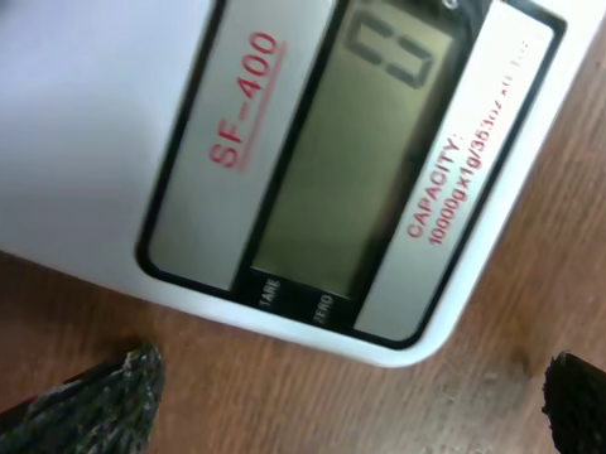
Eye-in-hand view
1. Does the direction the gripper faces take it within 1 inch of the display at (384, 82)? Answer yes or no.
No.
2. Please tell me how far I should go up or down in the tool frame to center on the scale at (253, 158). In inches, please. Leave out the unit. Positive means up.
+2.1
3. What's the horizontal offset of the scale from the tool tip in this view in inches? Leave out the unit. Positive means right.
-0.7
